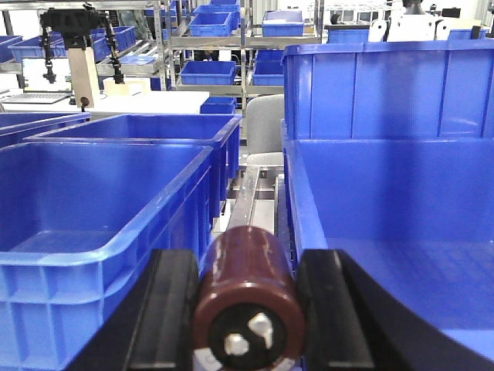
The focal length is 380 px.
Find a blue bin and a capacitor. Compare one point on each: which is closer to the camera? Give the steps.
Blue bin: at (62, 302), depth ≈ 23.8 cm
Capacitor: at (248, 297), depth ≈ 9.8 cm
Depths: 9.8 < 23.8
Closer to the camera: capacitor
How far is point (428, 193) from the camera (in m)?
0.574
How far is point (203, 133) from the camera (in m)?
1.033
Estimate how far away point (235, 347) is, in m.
0.097
